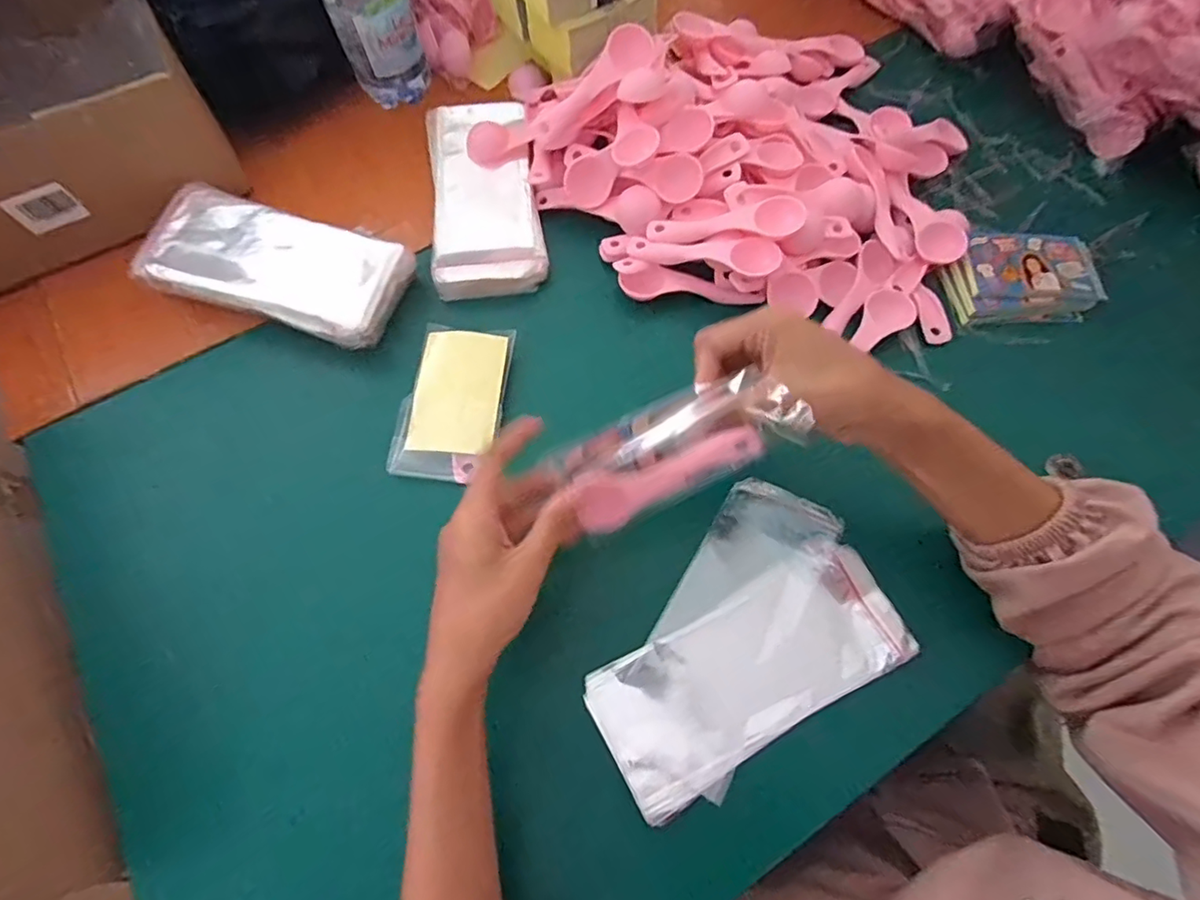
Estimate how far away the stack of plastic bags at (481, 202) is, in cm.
47.4
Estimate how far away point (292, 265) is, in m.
0.416
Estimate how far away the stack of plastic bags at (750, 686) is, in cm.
33.0
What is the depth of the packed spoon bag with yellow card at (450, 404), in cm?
40.7
